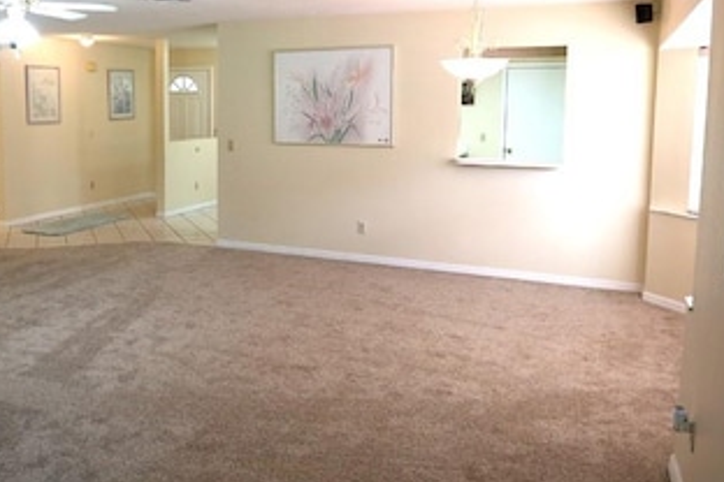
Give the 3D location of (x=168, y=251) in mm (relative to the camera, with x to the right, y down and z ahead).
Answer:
(-2077, 109, 6969)

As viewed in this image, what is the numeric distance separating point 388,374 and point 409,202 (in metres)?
2.82

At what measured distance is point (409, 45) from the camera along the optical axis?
641 cm

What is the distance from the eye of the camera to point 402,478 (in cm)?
302

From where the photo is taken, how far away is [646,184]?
596 centimetres

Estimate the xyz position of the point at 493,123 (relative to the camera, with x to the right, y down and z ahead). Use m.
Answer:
(1.18, -1.11, 6.47)

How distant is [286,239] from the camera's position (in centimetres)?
715

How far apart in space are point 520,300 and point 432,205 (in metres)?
1.30

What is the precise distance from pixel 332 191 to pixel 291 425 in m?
3.77

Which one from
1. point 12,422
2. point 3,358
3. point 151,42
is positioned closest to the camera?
point 12,422

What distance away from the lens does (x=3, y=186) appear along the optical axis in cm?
776

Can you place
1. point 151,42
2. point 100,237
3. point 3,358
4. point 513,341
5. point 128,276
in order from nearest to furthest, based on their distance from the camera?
1. point 3,358
2. point 513,341
3. point 128,276
4. point 100,237
5. point 151,42

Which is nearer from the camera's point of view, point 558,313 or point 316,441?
point 316,441

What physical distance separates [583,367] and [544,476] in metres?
1.41

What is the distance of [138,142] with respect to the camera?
32.7 feet

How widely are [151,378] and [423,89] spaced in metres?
3.89

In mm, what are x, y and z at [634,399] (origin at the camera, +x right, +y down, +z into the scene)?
(1409, 823, 3996)

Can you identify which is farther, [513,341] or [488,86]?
[488,86]

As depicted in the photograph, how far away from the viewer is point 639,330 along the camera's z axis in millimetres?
5165

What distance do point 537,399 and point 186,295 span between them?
2828mm

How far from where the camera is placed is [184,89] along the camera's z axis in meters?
9.33

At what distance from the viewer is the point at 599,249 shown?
20.3 ft

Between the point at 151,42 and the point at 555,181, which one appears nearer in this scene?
the point at 555,181
